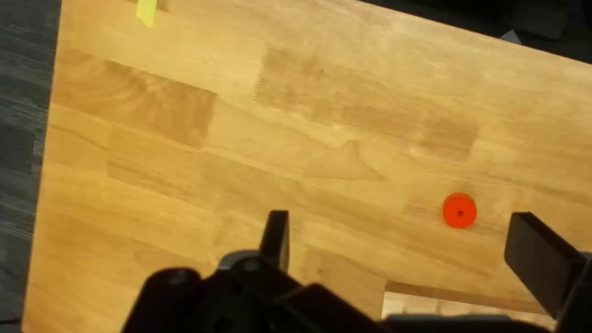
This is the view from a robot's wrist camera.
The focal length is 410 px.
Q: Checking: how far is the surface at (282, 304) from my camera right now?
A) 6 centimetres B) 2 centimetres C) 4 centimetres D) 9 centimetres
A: D) 9 centimetres
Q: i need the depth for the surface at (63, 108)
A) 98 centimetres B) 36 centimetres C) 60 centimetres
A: C) 60 centimetres
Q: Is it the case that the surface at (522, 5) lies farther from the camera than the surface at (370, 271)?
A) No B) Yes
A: B) Yes
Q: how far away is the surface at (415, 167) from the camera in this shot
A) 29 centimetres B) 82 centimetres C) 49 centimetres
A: C) 49 centimetres
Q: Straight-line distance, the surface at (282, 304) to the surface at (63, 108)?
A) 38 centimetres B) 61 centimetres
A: B) 61 centimetres
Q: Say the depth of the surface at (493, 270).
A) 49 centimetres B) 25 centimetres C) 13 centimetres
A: A) 49 centimetres
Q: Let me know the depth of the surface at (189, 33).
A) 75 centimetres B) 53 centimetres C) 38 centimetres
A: B) 53 centimetres
